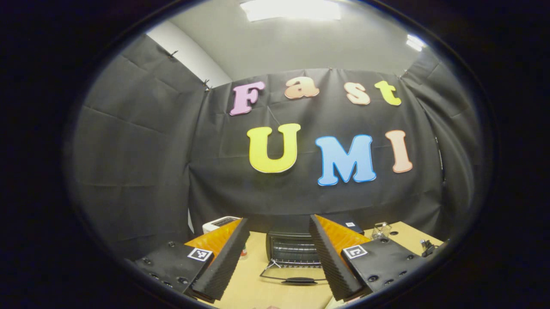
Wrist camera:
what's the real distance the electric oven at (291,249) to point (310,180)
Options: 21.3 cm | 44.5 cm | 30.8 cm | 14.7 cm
44.5 cm
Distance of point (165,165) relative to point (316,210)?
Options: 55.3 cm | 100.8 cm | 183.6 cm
100.8 cm
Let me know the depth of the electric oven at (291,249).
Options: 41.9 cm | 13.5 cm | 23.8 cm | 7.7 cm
41.9 cm
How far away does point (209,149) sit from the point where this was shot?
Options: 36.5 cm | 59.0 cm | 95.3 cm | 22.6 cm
95.3 cm
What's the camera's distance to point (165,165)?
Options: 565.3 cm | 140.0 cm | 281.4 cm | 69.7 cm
69.7 cm
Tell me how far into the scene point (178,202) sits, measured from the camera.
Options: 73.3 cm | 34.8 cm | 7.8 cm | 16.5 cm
73.3 cm
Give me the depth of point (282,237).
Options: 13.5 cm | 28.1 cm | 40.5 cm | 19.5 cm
40.5 cm
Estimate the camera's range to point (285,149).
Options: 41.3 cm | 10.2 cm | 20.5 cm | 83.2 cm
83.2 cm
